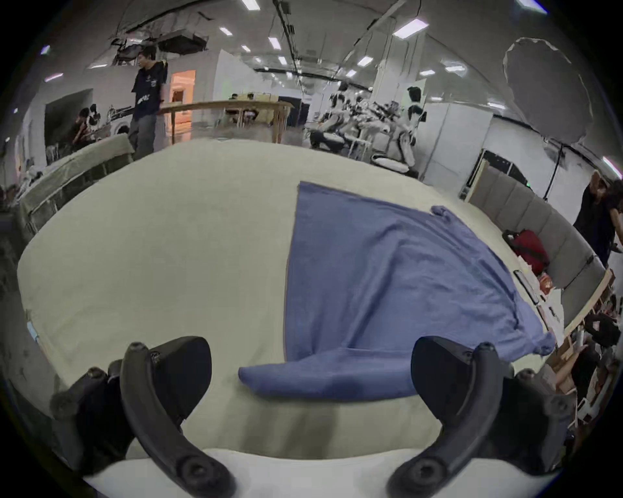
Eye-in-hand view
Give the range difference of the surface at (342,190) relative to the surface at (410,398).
333mm
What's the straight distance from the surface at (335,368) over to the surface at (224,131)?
6314mm
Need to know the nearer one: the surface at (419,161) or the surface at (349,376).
the surface at (349,376)
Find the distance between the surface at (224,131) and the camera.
4470mm
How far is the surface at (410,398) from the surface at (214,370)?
177mm
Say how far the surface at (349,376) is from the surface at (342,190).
416mm
